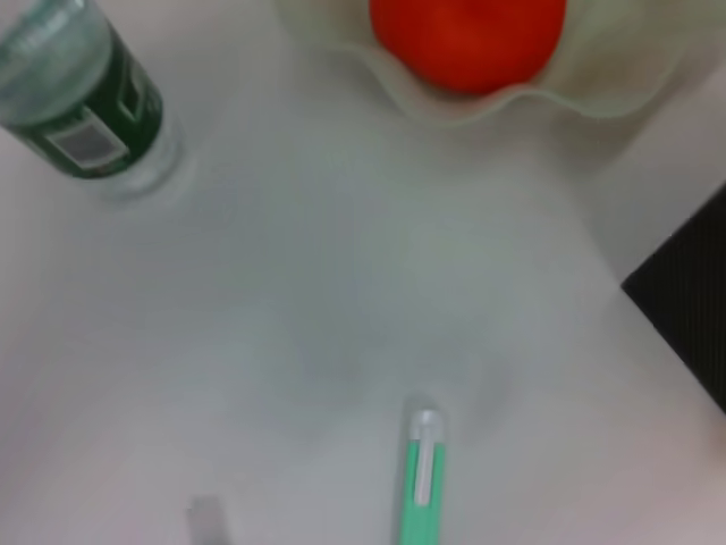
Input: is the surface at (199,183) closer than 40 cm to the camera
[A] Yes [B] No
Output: A
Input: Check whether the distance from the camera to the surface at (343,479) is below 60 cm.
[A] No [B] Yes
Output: B
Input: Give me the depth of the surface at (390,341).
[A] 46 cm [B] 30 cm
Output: B
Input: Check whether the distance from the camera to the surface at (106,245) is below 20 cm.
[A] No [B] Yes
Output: A
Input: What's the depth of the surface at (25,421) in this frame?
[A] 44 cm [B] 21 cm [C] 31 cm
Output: C
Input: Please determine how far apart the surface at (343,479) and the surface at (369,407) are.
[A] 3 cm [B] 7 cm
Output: A
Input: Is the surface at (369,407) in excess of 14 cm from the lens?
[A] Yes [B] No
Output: A
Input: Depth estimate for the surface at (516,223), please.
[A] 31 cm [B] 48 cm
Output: A
